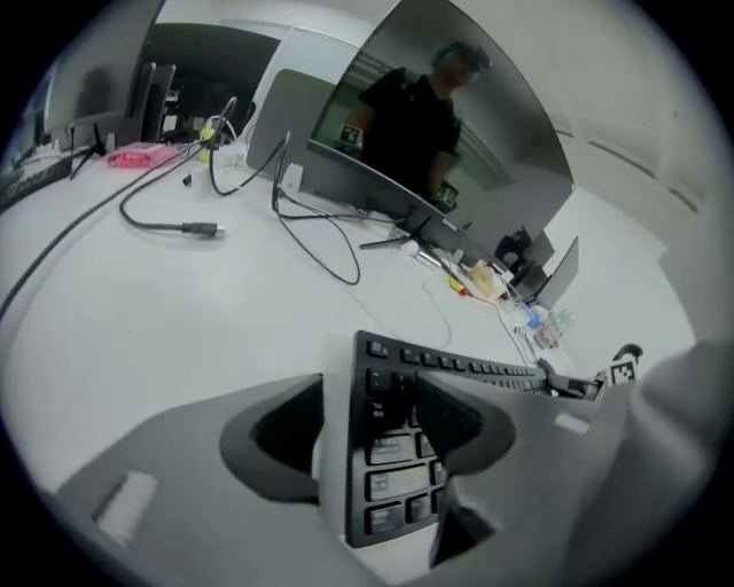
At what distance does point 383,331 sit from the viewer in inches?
7.74

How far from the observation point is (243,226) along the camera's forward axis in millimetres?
191

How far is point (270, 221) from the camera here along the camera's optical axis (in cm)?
22.5

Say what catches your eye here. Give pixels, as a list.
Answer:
- keyboard (482, 369)

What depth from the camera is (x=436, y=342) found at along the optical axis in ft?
0.742

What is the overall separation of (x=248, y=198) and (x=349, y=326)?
271mm

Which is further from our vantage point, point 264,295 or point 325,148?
point 325,148

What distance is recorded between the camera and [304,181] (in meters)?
0.356

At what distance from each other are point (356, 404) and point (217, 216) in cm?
27.1

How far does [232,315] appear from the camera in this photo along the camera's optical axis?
0.394 ft

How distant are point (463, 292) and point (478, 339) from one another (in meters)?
0.137

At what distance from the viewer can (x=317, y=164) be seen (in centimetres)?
33.1

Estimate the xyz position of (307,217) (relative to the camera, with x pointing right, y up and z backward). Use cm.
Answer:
(-10.9, 13.3, -28.4)

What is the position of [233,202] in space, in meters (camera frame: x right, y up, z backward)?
(-0.211, 0.139, -0.211)

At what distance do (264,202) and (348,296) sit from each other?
225 millimetres

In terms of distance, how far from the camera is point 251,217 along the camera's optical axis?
0.211m

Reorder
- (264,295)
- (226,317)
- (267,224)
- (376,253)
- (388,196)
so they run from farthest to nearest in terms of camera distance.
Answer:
1. (388,196)
2. (376,253)
3. (267,224)
4. (264,295)
5. (226,317)

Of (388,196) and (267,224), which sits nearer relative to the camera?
(267,224)
